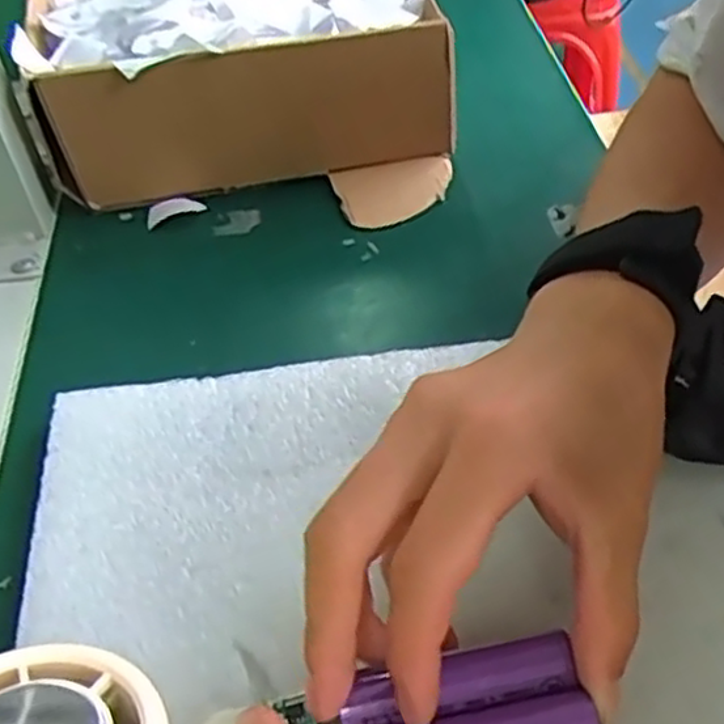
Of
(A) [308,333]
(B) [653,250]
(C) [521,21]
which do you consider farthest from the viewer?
(C) [521,21]

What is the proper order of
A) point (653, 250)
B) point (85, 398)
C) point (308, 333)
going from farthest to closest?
point (308, 333), point (85, 398), point (653, 250)

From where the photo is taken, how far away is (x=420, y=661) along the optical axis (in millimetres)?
198

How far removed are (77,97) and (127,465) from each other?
0.612 ft

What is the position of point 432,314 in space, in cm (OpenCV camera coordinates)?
(3.5, -2.2, 40.8)

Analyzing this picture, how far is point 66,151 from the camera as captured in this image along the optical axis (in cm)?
42.8

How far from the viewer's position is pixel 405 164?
1.538 feet

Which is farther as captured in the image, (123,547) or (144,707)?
(123,547)

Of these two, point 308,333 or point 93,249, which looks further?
point 93,249

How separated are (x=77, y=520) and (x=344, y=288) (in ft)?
0.554

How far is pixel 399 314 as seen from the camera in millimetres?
407

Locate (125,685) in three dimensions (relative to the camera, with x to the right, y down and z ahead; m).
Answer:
(-0.056, 0.078, 0.203)

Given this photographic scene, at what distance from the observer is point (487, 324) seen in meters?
0.404

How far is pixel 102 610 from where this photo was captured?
275 millimetres

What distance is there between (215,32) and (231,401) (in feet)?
0.624

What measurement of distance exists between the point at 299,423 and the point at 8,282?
0.180 meters

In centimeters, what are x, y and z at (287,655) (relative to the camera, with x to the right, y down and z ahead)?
(-2.3, 9.2, 25.9)

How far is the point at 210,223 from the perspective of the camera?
1.466ft

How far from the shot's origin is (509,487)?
0.652 feet

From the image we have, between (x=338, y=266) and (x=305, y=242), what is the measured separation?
0.022m

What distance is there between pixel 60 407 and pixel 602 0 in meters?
1.326

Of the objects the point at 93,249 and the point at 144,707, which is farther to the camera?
the point at 93,249

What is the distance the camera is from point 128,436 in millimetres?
327
